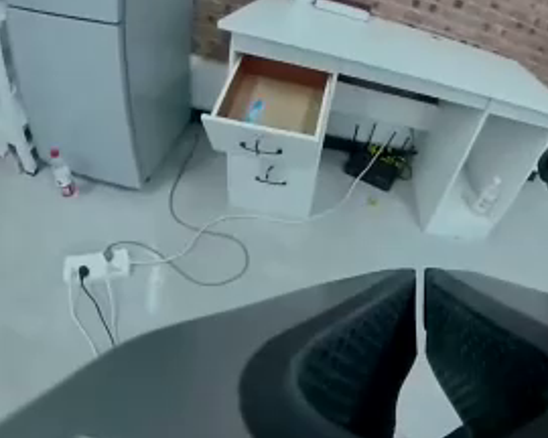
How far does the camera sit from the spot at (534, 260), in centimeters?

About 126.3 cm.

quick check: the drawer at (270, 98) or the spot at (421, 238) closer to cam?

The drawer at (270, 98).

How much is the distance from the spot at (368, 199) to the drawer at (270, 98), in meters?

About 0.771 m.

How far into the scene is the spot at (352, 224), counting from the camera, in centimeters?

About 145.8 cm.

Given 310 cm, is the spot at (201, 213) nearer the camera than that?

Yes.

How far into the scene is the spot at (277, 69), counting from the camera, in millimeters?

About 1056 mm.

